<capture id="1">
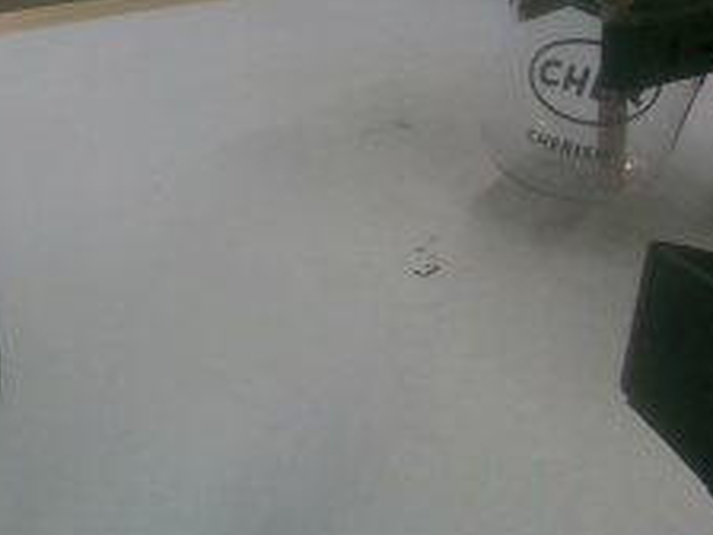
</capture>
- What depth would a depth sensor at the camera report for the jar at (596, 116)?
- 10.2 inches.
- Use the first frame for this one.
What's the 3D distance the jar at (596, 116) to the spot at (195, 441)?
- 7.0 inches.
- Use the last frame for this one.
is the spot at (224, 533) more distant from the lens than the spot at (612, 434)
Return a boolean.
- False
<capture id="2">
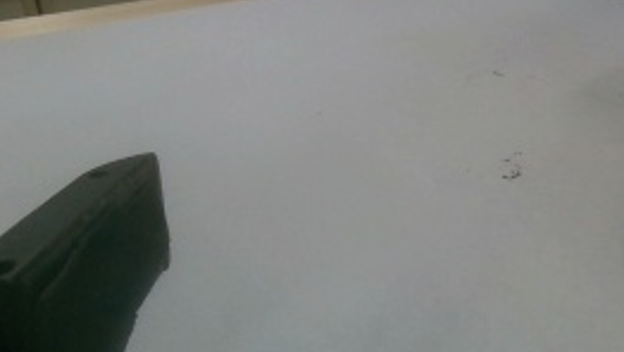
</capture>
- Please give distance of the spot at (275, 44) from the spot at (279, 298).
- 9.5 inches.
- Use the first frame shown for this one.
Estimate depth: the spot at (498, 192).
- 12.9 inches.
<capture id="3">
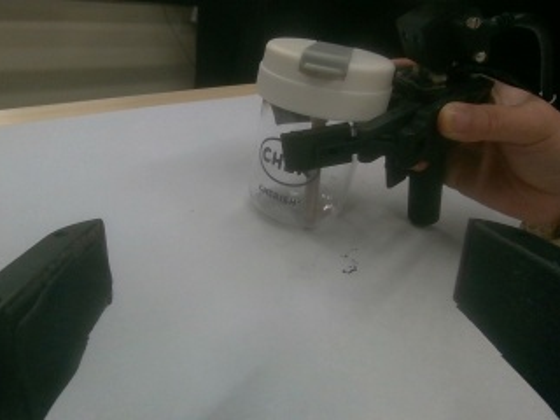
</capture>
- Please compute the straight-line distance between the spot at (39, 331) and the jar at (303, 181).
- 7.7 inches.
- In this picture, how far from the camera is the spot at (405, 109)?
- 8.9 inches.
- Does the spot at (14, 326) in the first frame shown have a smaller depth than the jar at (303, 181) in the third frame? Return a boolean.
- True
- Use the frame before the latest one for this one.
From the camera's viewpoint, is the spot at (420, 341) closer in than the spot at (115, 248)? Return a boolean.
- False
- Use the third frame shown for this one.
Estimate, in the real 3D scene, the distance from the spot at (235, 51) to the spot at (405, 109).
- 47.2 inches.
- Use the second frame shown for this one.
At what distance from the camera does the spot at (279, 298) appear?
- 7.6 inches.
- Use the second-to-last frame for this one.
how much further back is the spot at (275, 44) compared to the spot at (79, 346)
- 12.5 inches.
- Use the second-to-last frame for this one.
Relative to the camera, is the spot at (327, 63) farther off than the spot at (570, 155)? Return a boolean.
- True
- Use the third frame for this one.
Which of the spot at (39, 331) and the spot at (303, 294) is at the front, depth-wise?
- The spot at (39, 331).
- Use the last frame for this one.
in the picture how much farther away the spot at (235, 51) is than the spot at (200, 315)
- 43.7 inches.
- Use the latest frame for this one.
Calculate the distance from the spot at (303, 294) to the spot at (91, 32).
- 61.9 inches.
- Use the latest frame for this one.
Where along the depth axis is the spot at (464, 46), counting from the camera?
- 8.3 inches.
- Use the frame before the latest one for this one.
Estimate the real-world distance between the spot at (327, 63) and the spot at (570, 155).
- 6.8 inches.
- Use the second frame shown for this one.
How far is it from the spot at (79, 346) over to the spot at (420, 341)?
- 5.3 inches.
